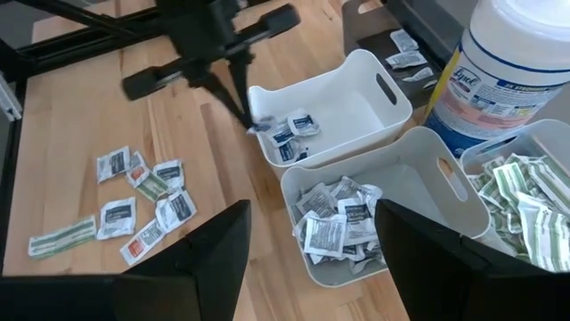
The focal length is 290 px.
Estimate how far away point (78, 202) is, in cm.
42.9
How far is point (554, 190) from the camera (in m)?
0.329
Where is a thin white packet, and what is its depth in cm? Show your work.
Position in the image: (119, 209)
Opposite edges: (100, 222), (135, 214)
Span in pixels = sqrt((135 - 100)^2 + (222 - 214)^2) = 36 px
Real span ≈ 5.1 cm
Distance = focal length * real span / span in pixels = 290 * 5.1 / 36 = 41.1 cm
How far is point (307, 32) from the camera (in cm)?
55.9
